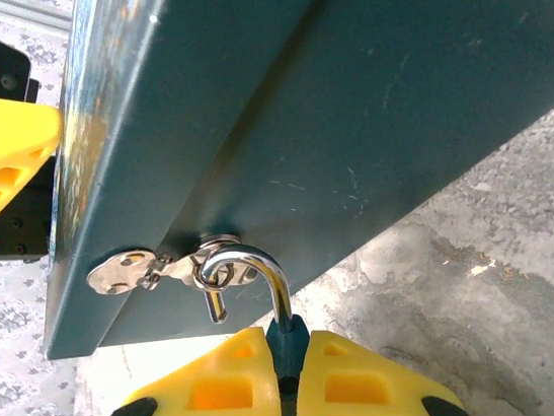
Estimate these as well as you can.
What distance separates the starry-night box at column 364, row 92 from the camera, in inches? 2.4 in
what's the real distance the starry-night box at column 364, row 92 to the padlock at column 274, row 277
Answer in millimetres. 45 mm
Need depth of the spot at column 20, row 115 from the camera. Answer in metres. 0.163 m
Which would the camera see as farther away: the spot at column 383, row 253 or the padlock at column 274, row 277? The spot at column 383, row 253
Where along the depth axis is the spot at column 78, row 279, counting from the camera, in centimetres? 8.5 cm
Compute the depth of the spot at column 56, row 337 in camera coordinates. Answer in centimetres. 11.0 cm
